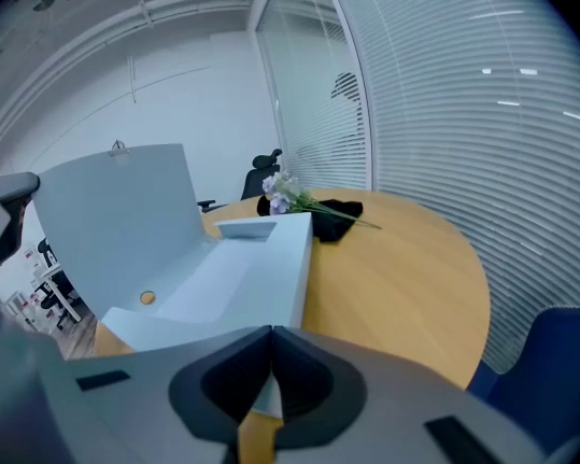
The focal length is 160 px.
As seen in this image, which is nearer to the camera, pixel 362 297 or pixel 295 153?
pixel 362 297

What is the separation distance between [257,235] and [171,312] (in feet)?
0.73

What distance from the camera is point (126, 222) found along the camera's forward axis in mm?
191

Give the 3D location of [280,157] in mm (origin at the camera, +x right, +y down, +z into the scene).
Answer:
(-91, -760, 1585)

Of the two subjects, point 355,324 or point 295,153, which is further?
point 295,153

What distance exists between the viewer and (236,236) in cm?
37.6

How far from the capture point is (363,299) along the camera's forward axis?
0.612 ft

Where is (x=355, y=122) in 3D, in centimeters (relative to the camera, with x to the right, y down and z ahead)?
(30.8, -51.1, 66.1)

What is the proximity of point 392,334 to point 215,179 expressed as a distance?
70.71 inches

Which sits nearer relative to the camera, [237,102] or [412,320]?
[412,320]

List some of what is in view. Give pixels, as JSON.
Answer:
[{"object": "raised cover", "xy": [123, 219]}]

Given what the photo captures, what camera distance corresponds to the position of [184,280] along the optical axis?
25.5 centimetres

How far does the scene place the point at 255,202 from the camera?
78.4 centimetres

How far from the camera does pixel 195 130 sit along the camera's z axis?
133.5 centimetres

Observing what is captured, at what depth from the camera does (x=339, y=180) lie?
918mm

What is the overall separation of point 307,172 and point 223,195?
93.5 cm

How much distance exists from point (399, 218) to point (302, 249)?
1.110 feet

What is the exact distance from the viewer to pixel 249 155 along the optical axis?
1.56m
